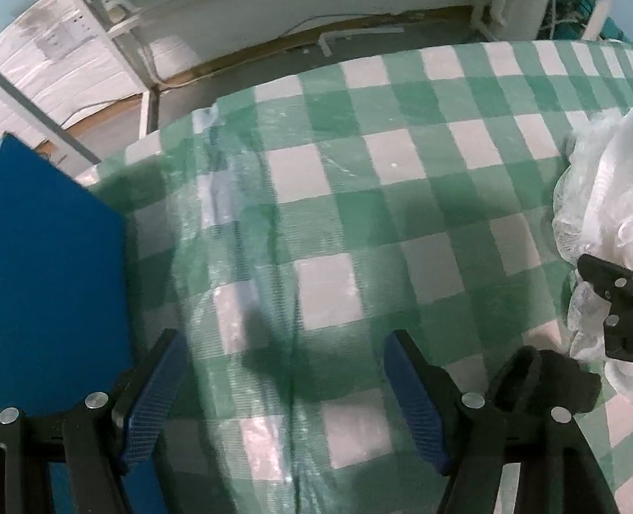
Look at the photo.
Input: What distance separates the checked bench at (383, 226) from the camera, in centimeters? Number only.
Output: 17.4
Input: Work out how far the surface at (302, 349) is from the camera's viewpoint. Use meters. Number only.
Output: 0.150
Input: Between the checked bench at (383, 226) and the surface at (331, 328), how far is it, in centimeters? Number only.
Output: 6.1
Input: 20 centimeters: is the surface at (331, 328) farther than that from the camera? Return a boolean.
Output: False
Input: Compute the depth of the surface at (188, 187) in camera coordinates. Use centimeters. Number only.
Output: 18.6
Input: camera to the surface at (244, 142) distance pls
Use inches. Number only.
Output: 7.2
